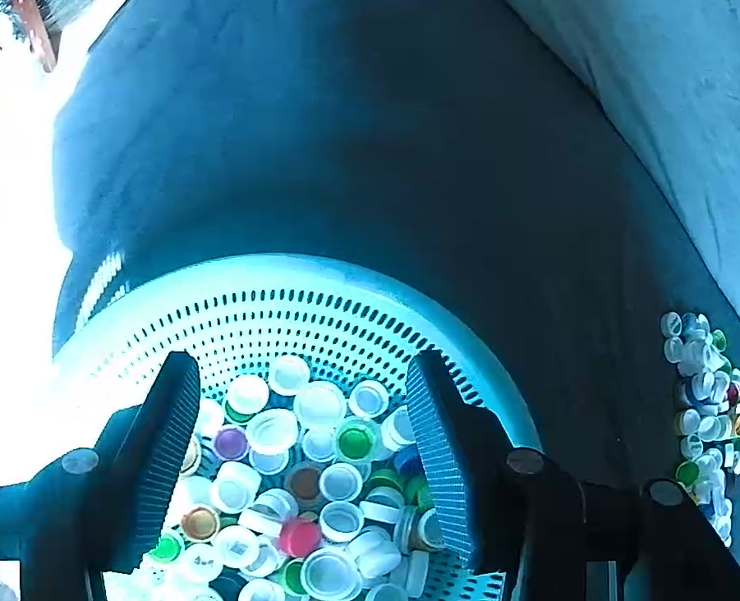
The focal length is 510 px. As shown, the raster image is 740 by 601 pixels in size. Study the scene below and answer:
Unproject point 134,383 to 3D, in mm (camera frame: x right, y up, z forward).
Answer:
(-161, -61, 321)

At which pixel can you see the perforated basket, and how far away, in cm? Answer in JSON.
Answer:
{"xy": [263, 305], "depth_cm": 33.2}

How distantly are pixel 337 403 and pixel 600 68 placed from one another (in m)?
0.591

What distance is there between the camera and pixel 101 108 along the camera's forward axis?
431 mm

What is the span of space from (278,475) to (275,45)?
452 millimetres

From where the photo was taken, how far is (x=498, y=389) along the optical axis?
0.324 meters

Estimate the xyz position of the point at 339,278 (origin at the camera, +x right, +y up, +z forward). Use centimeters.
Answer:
(-1.9, 1.4, 32.0)

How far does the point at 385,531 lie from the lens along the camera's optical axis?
0.330 m

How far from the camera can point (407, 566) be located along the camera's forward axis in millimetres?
323

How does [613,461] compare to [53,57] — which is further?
[53,57]

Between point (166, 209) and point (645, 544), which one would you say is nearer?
point (645, 544)

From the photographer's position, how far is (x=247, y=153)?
0.456 m

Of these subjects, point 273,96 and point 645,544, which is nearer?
point 645,544

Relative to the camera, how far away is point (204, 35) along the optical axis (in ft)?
1.620

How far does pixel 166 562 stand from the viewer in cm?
29.0

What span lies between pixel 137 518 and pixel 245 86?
1.631 ft

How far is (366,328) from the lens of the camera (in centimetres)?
34.8

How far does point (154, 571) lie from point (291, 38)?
55.2 cm
